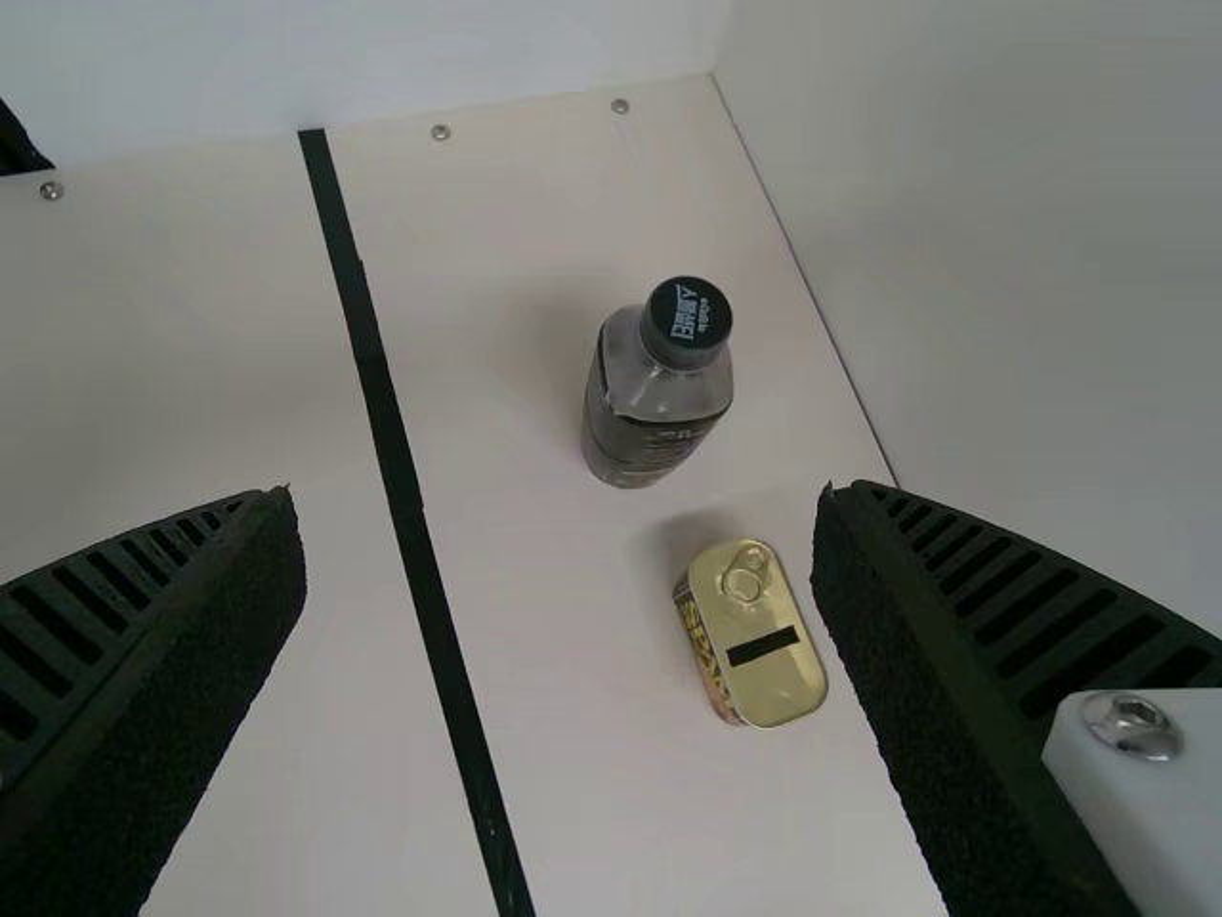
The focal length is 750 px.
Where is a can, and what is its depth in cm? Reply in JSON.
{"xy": [766, 679], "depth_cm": 40.0}
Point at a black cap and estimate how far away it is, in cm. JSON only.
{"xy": [684, 319], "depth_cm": 33.1}
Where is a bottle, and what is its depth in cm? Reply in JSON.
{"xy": [659, 386], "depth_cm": 35.3}
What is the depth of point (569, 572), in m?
0.450
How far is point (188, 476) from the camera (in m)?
0.436
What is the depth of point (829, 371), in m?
0.526
